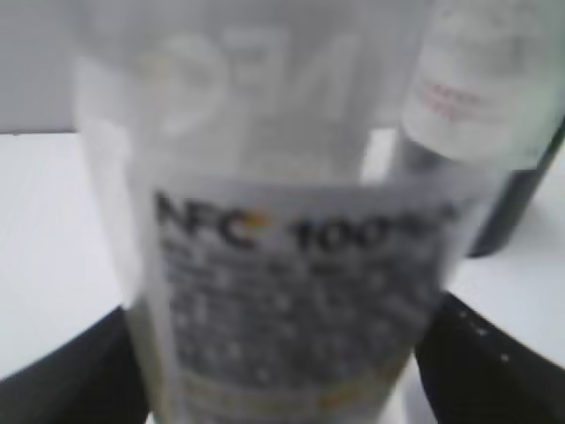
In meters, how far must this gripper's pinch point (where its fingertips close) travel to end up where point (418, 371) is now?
0.054

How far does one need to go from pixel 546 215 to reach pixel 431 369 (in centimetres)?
13.7

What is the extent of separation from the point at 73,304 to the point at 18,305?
1.9 centimetres

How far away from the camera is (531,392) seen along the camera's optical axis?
6.9 cm

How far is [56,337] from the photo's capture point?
0.148m

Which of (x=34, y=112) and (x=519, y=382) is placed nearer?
(x=519, y=382)

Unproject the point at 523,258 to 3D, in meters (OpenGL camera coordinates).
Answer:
(0.101, -0.025, -0.185)

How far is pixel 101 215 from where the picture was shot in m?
0.196

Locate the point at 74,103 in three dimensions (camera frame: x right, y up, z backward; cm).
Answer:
(-11.8, 5.4, -24.5)

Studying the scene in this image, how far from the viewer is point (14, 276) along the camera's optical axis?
16.7cm

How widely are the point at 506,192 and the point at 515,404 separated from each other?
109 mm

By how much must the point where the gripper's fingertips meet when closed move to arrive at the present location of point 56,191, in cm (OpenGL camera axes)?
(-11.0, 3.6, -8.6)

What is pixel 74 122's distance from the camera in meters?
0.250

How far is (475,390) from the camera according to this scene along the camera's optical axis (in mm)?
86

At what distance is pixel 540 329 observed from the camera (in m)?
0.158

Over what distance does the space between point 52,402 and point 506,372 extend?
0.243 ft

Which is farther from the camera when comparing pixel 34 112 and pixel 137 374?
pixel 34 112

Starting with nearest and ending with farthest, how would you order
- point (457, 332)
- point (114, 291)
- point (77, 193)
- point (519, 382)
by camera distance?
point (519, 382) < point (457, 332) < point (114, 291) < point (77, 193)

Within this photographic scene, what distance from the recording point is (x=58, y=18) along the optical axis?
8.50 inches

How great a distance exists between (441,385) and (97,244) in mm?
142

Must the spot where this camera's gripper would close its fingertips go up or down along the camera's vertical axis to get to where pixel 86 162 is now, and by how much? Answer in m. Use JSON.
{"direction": "up", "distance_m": 0.051}

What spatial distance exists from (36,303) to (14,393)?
0.102 metres

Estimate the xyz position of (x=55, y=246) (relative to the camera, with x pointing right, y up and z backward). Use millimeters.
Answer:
(-95, -19, -180)

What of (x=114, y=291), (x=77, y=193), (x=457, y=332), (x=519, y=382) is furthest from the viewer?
(x=77, y=193)

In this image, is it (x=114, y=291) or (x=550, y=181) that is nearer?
(x=114, y=291)

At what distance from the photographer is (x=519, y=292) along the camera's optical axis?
171 mm

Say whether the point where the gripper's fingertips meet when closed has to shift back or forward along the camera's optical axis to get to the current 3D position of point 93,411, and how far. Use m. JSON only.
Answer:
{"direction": "back", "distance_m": 0.043}
